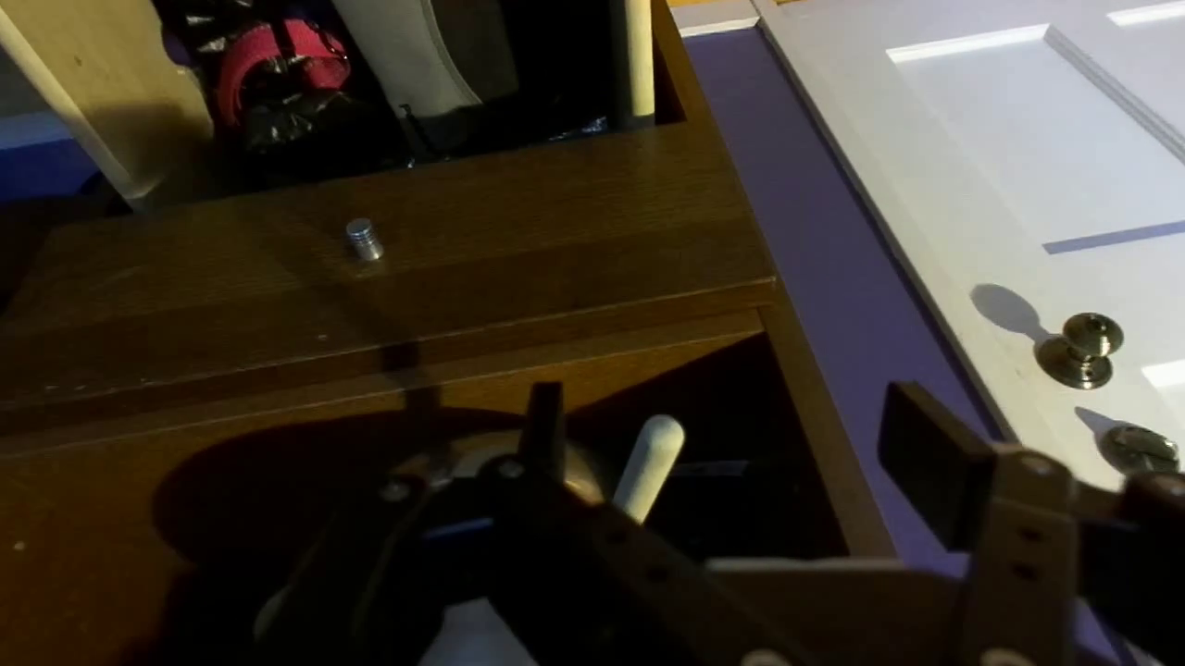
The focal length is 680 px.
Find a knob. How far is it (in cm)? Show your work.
Position in the image: (1071, 354)
Edge pixels: (1068, 385), (1090, 312)
Span in the image = √((1090 − 1068)² + (385 − 312)²) = 76 px
Physical span ≈ 7.9 cm
Depth = focal length × physical span ÷ span in the image = 680 × 7.9 ÷ 76 = 70.7 cm
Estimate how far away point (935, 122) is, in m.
1.025
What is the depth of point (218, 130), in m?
0.467
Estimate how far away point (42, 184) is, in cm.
114.7
